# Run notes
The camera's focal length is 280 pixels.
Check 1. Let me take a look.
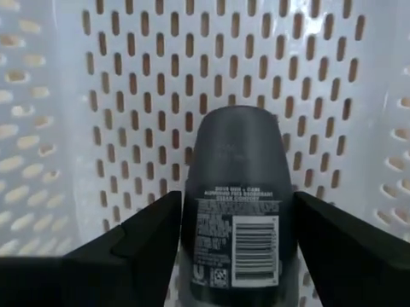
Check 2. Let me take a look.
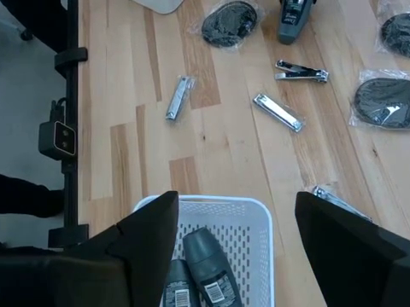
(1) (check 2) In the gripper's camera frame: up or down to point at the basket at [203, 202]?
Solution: down
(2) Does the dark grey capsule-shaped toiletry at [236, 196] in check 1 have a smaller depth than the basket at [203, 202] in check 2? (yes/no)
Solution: Yes
